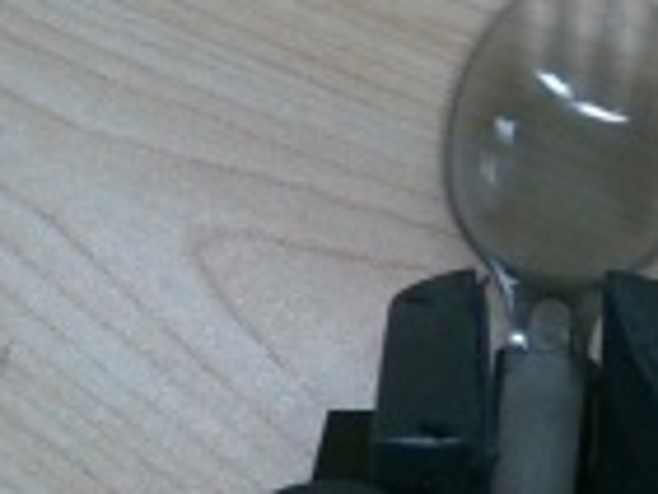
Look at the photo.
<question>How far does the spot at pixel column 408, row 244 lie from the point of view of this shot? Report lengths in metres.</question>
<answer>Roughly 0.123 meters.</answer>
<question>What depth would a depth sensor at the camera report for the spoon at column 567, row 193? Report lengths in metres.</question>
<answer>Roughly 0.108 meters.</answer>
